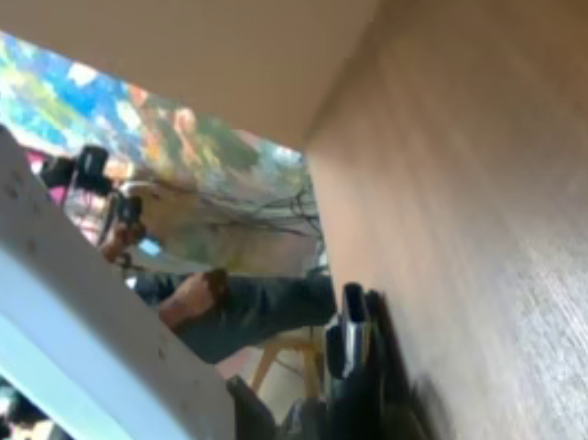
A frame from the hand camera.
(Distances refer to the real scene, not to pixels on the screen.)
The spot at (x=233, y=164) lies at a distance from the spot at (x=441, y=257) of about 2.294 m.
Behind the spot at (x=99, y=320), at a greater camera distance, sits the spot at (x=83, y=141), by 2.407 m.
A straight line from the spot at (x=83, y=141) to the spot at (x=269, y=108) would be 1.974 m long.
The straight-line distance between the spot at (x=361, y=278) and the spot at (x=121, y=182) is 2.202 m.
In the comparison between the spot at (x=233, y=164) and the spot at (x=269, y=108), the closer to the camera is the spot at (x=269, y=108).
